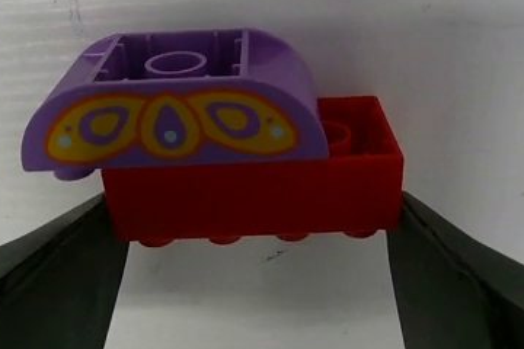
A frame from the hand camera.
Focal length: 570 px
**Question:** If you number the objects in this photo along a horizontal line so that the curved purple printed lego located at x=172, y=114 gets a larger number than the red lego located at x=253, y=182, do you start counting from the right or left?
**Answer:** right

**Question:** If this image were projected onto a thin screen and watched from behind the screen, would the red lego located at x=253, y=182 appear to the left or right of the curved purple printed lego located at x=172, y=114?
**Answer:** left

